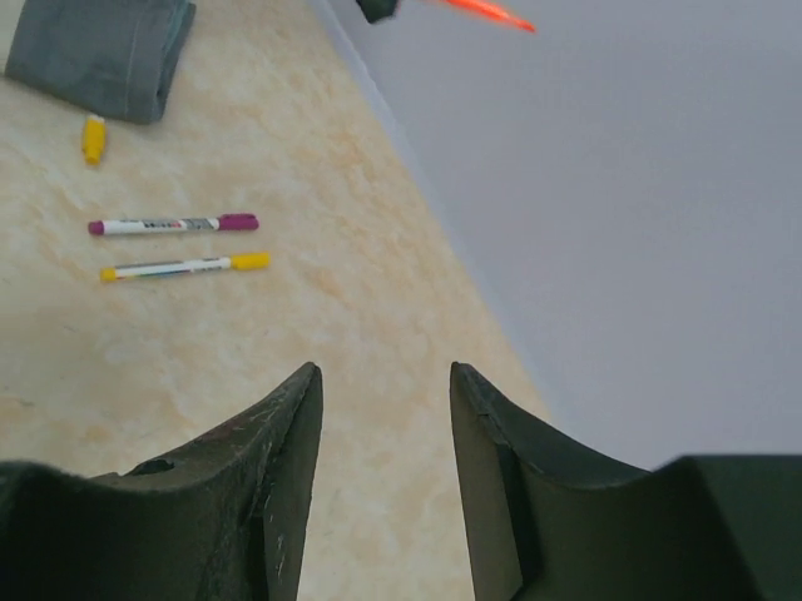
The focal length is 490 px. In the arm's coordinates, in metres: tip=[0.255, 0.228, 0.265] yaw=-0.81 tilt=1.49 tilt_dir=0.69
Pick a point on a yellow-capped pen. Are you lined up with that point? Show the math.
Yellow-capped pen: at (241, 262)
Spot straight below the gripper: (113, 502)
Gap right in the picture ≈ 0.038 m
Gap up in the picture ≈ 0.200 m
Picture right, in the arm's axes = (cos(yaw), sin(yaw)) = (cos(-0.81), sin(-0.81)) = (0.689, -0.724)
Picture up, in the arm's axes = (-sin(yaw), cos(yaw)) = (0.724, 0.689)
Move = gap right × picture right + gap up × picture up = 0.038 × (0.689, -0.724) + 0.200 × (0.724, 0.689) = (0.171, 0.110) m
Goal = tip + move = (0.255, 0.228) + (0.171, 0.110) = (0.426, 0.338) m
Distance to move = √(0.171² + 0.110²) = 0.203 m
Lined up (within 0.02 m)? 0.203 ≥ 0.02, so no
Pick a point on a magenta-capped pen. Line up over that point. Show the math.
Magenta-capped pen: at (238, 222)
Spot straight below the gripper: (113, 502)
Gap right in the picture ≈ 0.027 m
Gap up in the picture ≈ 0.238 m
Picture right, in the arm's axes = (cos(yaw), sin(yaw)) = (cos(-0.81), sin(-0.81)) = (0.689, -0.724)
Picture up, in the arm's axes = (-sin(yaw), cos(yaw)) = (0.724, 0.689)
Move = gap right × picture right + gap up × picture up = 0.027 × (0.689, -0.724) + 0.238 × (0.724, 0.689) = (0.191, 0.144) m
Goal = tip + move = (0.255, 0.228) + (0.191, 0.144) = (0.446, 0.372) m
Distance to move = √(0.191² + 0.144²) = 0.239 m
Lined up before moving (within 0.02 m)? 0.239 ≥ 0.02, so no
